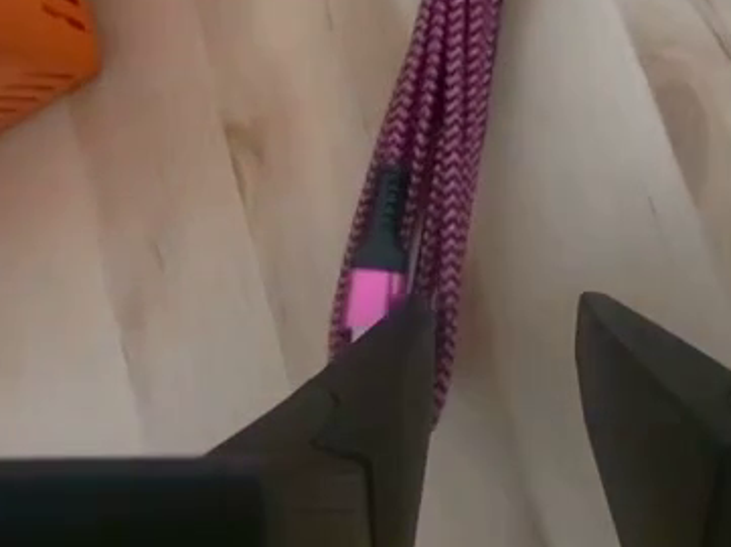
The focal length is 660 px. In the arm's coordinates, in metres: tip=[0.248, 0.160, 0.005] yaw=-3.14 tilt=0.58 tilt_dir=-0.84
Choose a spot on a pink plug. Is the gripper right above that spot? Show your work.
Pink plug: pixel (377, 290)
Where the gripper would land: (536, 312)
Error right in the picture ≈ -0.020 m
Error up in the picture ≈ 0.005 m
Picture right, in the arm's axes = (cos(yaw), sin(yaw)) = (cos(-3.14), sin(-3.14)) = (-1.000, -0.002)
Picture up, in the arm's axes = (-sin(yaw), cos(yaw)) = (0.002, -1.000)
Move = error right × picture right + error up × picture up = -0.020 × (-1.000, -0.002) + 0.005 × (0.002, -1.000) = (0.020, -0.005) m
New position = tip + move = (0.248, 0.160) + (0.020, -0.005) = (0.268, 0.155) m
Distance to move = √(0.020² + (-0.005)²) = 0.021 m
Lined up (within 0.02 m)? 0.021 ≥ 0.02, so no
